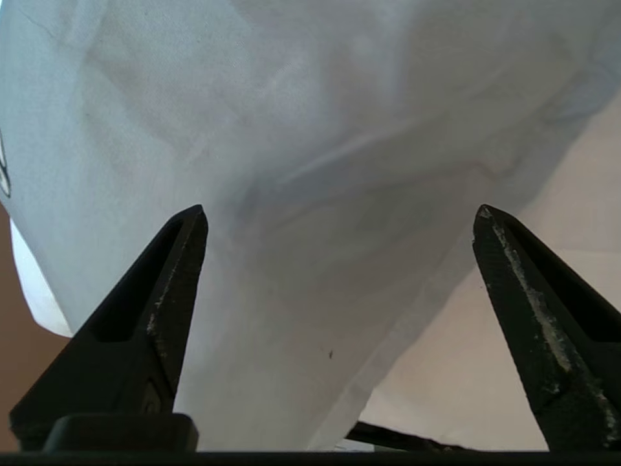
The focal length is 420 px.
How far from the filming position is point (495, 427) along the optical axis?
0.831ft

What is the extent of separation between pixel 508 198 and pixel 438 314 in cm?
8.0

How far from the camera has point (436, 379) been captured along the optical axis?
0.264 meters

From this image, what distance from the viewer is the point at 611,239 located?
0.209 metres

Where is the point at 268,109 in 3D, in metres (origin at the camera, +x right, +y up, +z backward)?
(-0.018, 0.054, -0.183)

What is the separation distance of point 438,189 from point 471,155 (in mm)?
21

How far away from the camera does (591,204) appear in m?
0.212

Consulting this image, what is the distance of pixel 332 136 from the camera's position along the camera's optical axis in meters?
0.179

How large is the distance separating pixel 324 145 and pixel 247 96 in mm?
40

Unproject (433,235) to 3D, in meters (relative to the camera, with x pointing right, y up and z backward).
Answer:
(0.060, -0.001, -0.205)

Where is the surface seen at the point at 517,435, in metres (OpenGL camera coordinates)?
(0.124, -0.121, -0.248)

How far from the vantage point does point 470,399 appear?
0.256 meters

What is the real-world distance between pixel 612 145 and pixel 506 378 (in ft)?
0.451

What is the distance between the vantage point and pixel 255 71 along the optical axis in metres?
0.179

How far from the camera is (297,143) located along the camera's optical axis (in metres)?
0.182

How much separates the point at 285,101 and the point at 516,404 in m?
0.214

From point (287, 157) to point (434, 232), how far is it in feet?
0.264

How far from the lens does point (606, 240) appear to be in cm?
21.0
